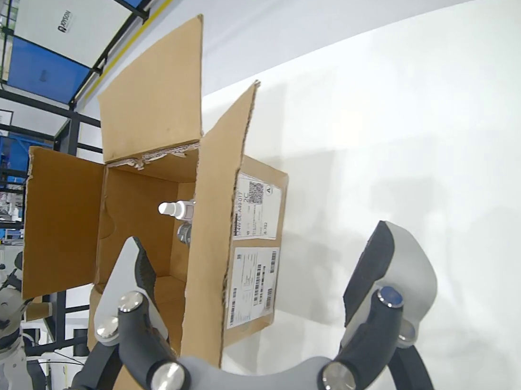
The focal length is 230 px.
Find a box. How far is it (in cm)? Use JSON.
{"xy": [84, 208], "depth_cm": 40.2}
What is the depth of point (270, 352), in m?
0.348
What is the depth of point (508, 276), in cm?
19.1
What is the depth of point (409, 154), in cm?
25.0
